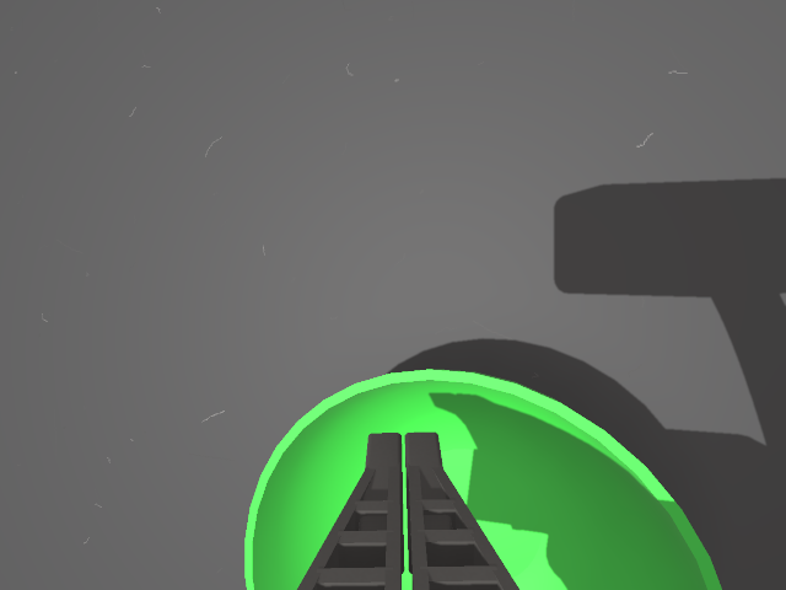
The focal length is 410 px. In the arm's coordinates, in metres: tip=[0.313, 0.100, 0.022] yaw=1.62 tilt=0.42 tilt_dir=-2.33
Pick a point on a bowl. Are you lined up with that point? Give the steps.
Bowl: pixel (502, 476)
Spot straight below the gripper: (436, 401)
Error right in the image ≈ 0.022 m
Error up in the image ≈ -0.031 m
Image right, in the arm's axes = (cos(yaw), sin(yaw)) = (cos(1.62), sin(1.62)) = (-0.049, 0.999)
Image up, in the arm's axes = (-sin(yaw), cos(yaw)) = (-0.999, -0.049)
Move = error right × image right + error up × image up = 0.022 × (-0.049, 0.999) + (-0.031) × (-0.999, -0.049) = (0.030, 0.023) m
Goal = tip + move = (0.313, 0.100) + (0.030, 0.023) = (0.343, 0.123) m
Distance to move = √(0.030² + 0.023²) = 0.038 m
Lined up (within 0.02 m)? 0.038 ≥ 0.02, so no
